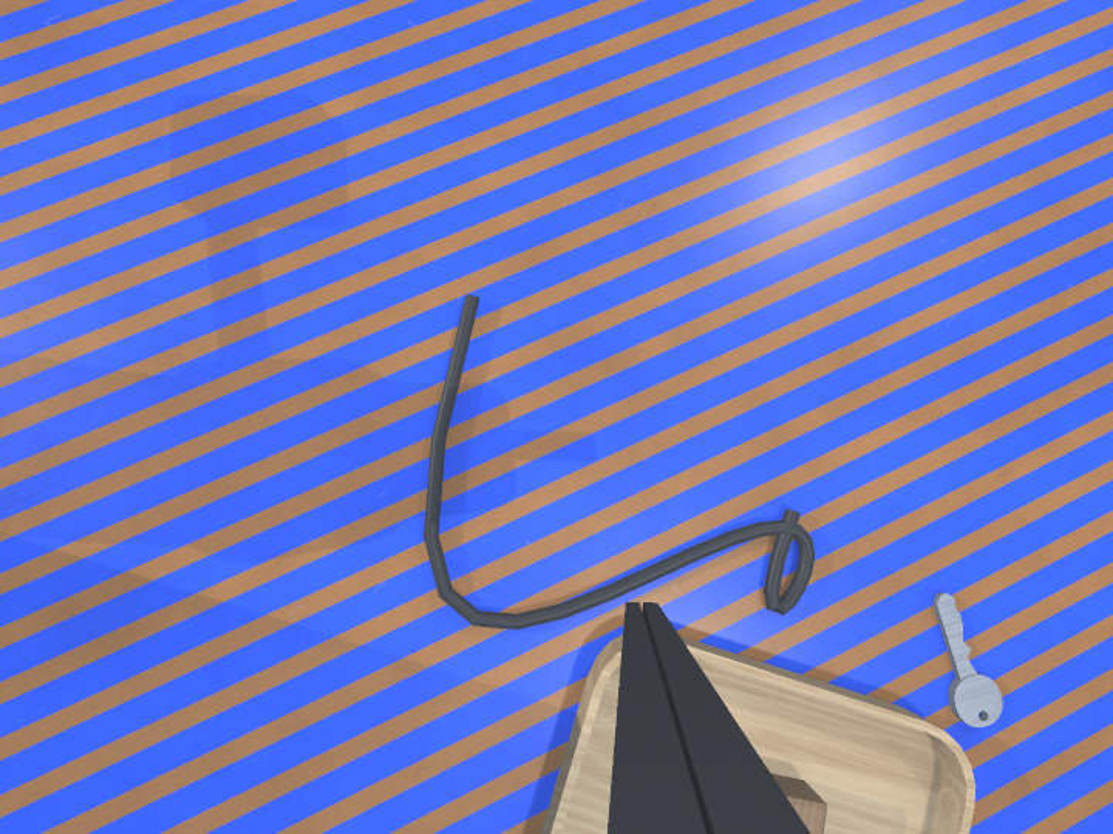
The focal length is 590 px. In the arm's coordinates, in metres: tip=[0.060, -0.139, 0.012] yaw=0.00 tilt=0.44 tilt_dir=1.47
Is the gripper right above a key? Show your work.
Key: at (966, 681)
Where the gripper would land: (583, 554)
Error right in the image ≈ 0.154 m
Error up in the image ≈ -0.046 m
Image right, in the arm's axes = (cos(yaw), sin(yaw)) = (cos(0.00), sin(0.00)) = (1.000, 0.000)
Image up, in the arm's axes = (-sin(yaw), cos(yaw)) = (0.000, 1.000)
Move = error right × image right + error up × image up = 0.154 × (1.000, 0.000) + (-0.046) × (0.000, 1.000) = (0.154, -0.046) m
Goal = tip + move = (0.060, -0.139) + (0.154, -0.046) = (0.214, -0.185) m
Distance to move = √(0.154² + (-0.046)²) = 0.161 m
Lined up (within 0.02 m)? 0.161 ≥ 0.02, so no
